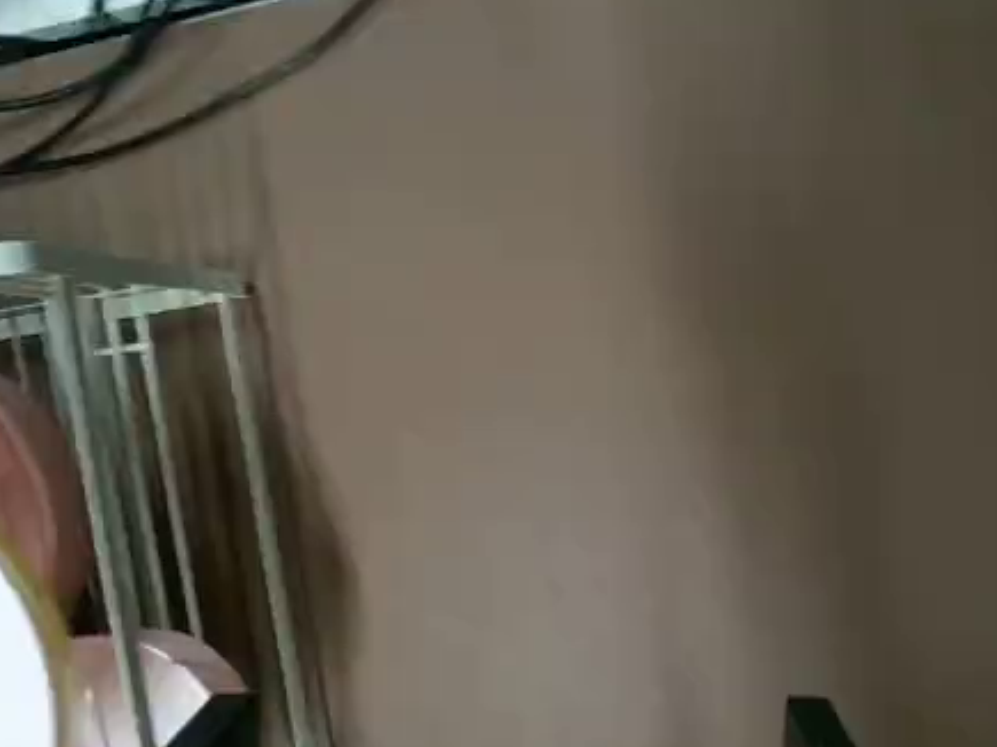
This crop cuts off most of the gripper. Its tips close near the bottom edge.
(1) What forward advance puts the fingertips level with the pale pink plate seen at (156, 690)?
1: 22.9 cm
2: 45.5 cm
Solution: 1
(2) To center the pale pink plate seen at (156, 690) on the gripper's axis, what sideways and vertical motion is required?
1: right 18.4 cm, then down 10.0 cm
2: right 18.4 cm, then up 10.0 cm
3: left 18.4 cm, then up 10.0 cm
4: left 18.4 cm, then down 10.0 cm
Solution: 4
